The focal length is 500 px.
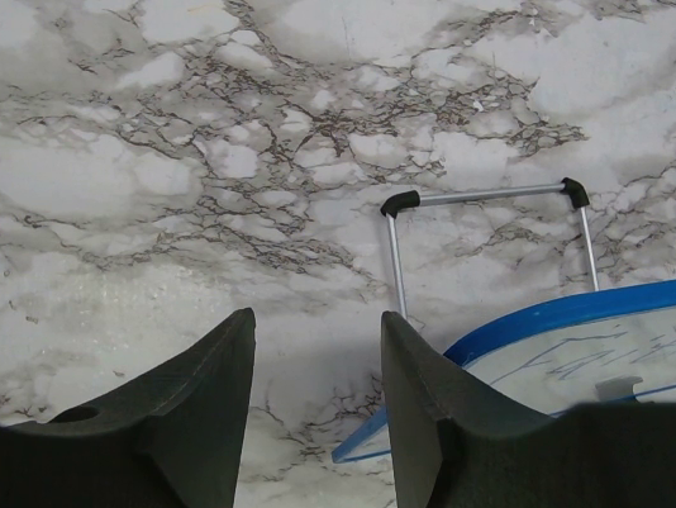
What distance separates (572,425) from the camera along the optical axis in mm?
35

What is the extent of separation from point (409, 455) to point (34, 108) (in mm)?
288

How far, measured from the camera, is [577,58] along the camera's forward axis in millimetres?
375

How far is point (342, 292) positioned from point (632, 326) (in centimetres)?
19.1

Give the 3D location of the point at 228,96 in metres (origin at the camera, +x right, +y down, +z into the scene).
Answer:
(-0.067, -0.096, 0.306)

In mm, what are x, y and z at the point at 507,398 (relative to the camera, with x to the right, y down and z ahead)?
(28, 24, 83)

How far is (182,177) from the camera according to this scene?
0.29 m

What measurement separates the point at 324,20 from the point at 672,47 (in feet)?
0.95

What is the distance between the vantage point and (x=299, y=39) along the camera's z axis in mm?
322

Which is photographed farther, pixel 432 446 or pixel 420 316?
pixel 420 316

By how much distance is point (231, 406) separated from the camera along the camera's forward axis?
116 mm

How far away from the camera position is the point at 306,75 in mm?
320

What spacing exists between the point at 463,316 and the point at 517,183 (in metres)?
0.10

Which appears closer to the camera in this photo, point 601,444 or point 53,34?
point 601,444

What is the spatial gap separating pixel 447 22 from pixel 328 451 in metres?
0.30

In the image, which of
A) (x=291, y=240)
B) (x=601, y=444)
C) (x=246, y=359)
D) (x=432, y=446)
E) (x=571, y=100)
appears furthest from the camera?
(x=571, y=100)

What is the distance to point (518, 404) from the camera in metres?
0.08

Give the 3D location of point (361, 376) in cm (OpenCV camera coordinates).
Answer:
(1.4, 7.5, 30.2)

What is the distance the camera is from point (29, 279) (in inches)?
10.46

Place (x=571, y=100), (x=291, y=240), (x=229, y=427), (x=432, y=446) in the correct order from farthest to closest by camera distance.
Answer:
(x=571, y=100), (x=291, y=240), (x=229, y=427), (x=432, y=446)

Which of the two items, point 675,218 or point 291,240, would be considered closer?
point 291,240

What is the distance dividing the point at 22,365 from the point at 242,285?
12.2 cm

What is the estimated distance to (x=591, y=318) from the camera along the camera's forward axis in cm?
10.0
